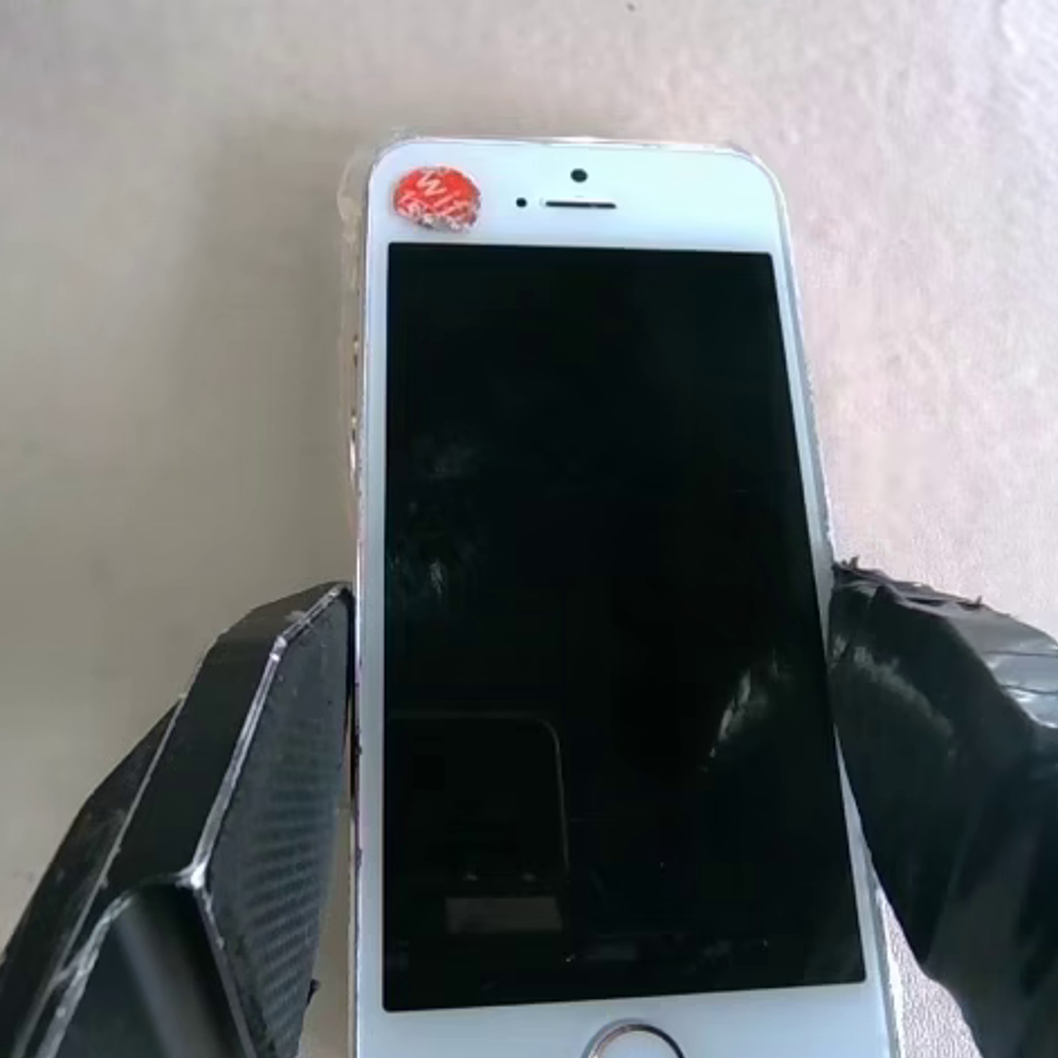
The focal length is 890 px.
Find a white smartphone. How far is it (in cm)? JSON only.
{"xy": [614, 886], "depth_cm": 8.7}
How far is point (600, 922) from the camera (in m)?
0.086
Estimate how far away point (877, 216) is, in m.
0.133
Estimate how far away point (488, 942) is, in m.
0.085
